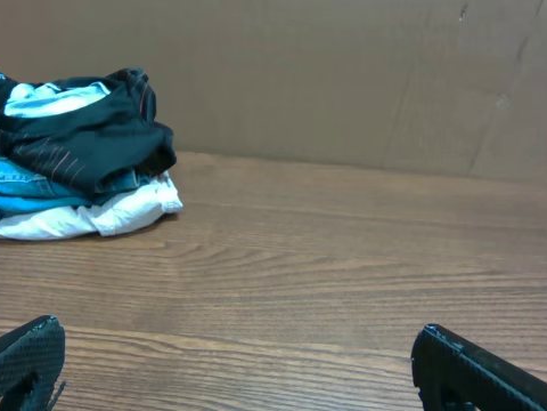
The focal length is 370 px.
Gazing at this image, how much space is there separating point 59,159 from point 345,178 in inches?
15.92

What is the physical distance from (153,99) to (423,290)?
0.37 metres

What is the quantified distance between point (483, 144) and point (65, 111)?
614 mm

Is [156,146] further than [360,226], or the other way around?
[360,226]

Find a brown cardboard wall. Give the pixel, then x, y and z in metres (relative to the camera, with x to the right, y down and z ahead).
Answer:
(332, 80), at (0.087, -0.188, 0.567)

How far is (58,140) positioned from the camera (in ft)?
1.18

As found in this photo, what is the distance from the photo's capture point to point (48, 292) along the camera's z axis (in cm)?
30.9

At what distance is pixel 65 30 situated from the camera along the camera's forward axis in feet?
1.71

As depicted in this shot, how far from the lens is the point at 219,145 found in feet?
2.02

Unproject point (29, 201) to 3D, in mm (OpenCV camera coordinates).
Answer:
(-247, -4, 353)

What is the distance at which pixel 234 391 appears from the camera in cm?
25.9

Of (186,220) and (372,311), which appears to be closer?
(372,311)

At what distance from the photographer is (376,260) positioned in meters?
0.42

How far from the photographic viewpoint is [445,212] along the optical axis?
1.746 feet

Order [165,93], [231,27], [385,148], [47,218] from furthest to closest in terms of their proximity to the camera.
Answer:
1. [385,148]
2. [165,93]
3. [231,27]
4. [47,218]

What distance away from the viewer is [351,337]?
0.32 meters

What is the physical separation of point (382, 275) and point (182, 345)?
21.6 centimetres

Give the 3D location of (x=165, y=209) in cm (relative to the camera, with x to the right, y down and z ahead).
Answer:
(-12.2, 0.5, 41.1)
